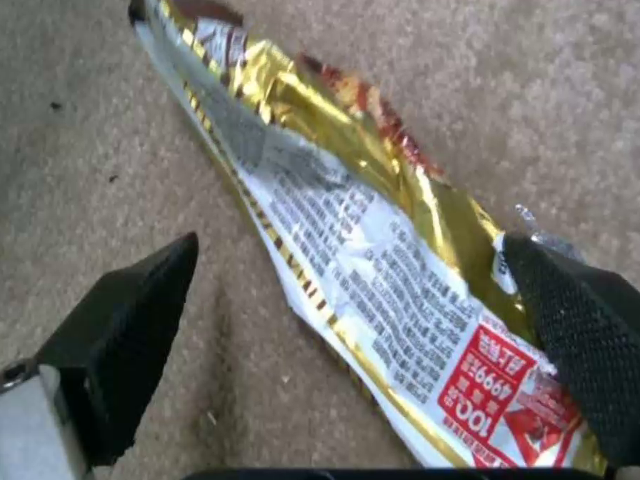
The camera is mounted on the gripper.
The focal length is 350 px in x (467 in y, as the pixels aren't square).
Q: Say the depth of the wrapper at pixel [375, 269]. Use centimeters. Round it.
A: Roughly 12 centimeters.
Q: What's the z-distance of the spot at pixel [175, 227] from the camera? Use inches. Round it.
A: 6 inches.
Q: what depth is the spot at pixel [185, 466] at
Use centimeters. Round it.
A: The spot at pixel [185, 466] sits about 13 centimeters away.
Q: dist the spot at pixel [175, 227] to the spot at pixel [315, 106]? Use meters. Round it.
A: That's roughly 0.08 meters.
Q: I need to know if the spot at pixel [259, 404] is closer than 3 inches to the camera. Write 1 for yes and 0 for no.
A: 0
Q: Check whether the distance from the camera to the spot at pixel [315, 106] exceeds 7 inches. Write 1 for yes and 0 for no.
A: 0
